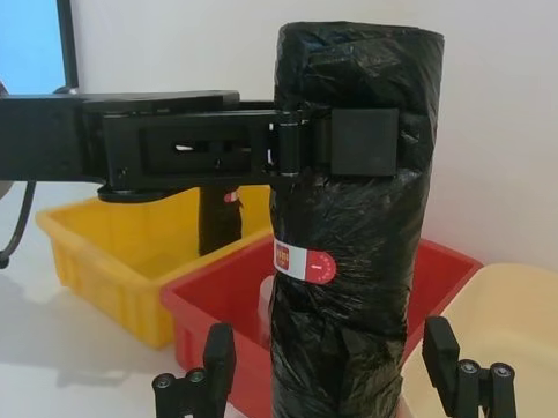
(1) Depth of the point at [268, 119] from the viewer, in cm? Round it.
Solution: 13 centimetres
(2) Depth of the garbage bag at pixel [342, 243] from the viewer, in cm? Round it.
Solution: 14 centimetres
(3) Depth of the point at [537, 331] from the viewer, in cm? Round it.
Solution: 40 centimetres
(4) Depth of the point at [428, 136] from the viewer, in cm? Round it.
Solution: 13 centimetres
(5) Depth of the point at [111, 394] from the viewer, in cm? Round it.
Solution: 35 centimetres
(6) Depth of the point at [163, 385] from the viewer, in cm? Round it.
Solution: 14 centimetres
